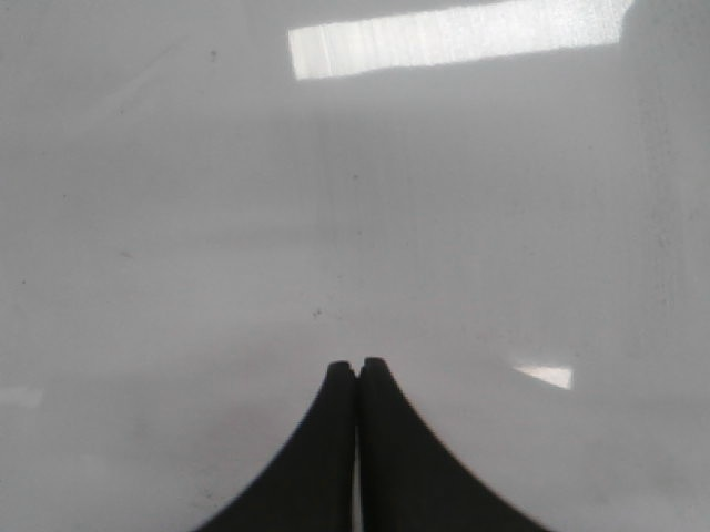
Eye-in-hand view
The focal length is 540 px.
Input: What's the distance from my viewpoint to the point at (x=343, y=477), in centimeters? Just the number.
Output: 7.2
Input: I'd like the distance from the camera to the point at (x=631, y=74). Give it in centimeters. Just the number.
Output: 14.6
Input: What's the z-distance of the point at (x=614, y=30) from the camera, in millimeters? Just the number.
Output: 147
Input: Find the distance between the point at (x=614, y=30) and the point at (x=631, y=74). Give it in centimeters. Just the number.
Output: 1.3
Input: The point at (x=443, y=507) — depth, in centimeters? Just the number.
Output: 6.5
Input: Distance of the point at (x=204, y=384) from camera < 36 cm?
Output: yes
